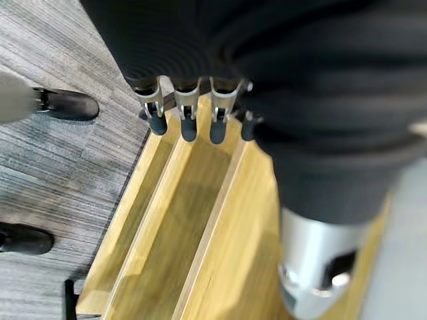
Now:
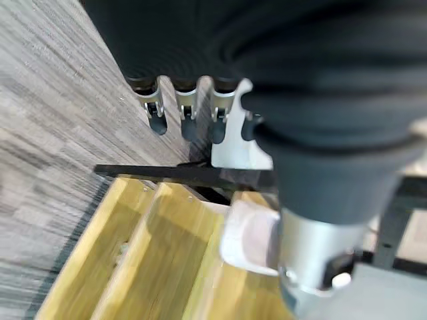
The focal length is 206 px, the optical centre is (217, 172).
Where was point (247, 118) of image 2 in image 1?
on the gripper
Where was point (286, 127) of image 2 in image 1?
on the gripper
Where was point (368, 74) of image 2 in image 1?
on the gripper
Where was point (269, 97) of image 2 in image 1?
on the gripper
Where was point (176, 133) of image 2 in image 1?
hidden
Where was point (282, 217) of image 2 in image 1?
on the gripper
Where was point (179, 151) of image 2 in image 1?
hidden
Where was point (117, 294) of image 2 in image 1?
[164, 203]
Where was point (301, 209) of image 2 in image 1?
on the gripper
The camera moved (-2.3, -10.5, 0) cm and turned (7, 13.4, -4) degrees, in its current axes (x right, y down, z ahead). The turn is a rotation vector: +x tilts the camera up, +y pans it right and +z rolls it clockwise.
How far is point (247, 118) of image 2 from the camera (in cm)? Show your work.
Match in image 1: it moves with the camera, so can't triangulate
Estimated depth ≈ 14.1 cm
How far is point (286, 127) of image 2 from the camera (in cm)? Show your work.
Match in image 1: it moves with the camera, so can't triangulate
Estimated depth ≈ 5.2 cm
